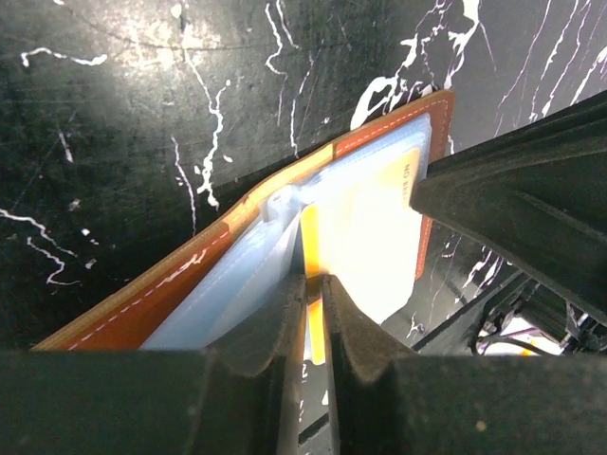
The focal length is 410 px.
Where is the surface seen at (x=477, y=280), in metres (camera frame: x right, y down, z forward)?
(0.139, 0.042, 0.321)

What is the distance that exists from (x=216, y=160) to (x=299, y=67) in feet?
0.104

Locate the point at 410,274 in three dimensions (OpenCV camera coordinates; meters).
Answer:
(0.052, 0.023, 0.196)

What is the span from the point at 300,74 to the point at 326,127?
0.068 feet

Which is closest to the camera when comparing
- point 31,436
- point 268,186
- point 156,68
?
point 31,436

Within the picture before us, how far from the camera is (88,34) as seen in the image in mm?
73

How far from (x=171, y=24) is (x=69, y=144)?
3.1 cm

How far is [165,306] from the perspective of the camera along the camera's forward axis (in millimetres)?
110

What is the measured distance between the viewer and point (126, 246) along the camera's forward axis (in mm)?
102

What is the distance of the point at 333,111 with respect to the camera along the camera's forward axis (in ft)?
0.396

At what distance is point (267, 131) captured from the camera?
0.110 metres

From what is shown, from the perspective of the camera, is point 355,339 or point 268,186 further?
point 268,186

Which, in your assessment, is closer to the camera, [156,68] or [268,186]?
[156,68]

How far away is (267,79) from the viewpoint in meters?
0.101

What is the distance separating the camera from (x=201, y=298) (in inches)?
4.48

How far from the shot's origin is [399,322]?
0.257 m

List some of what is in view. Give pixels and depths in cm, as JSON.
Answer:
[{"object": "yellow credit card", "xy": [309, 242], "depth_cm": 13.1}]

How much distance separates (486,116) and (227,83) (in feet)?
0.442
